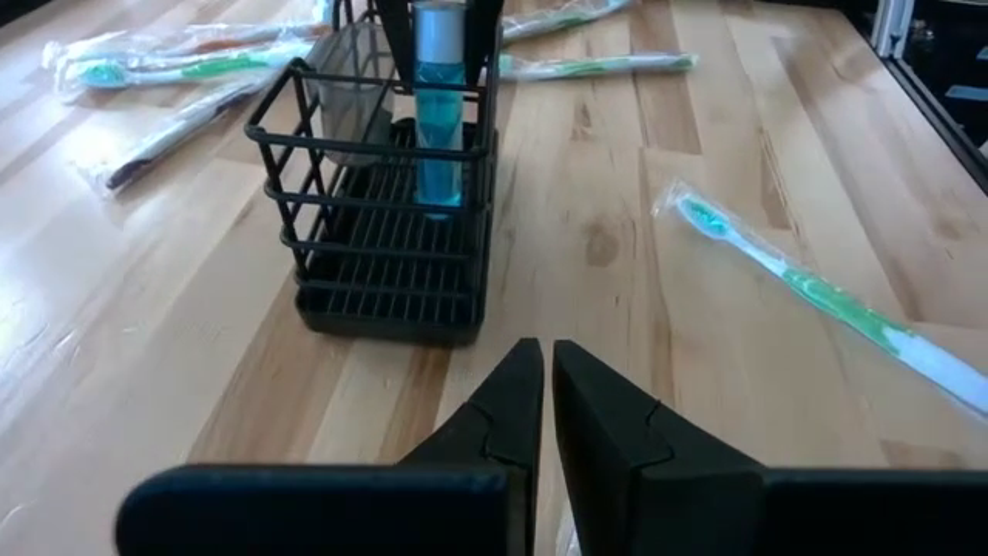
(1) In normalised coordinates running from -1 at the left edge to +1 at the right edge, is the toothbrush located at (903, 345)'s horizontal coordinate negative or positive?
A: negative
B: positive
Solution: B
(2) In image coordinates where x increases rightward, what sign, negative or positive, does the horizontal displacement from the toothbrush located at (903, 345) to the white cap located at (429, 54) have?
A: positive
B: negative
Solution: B
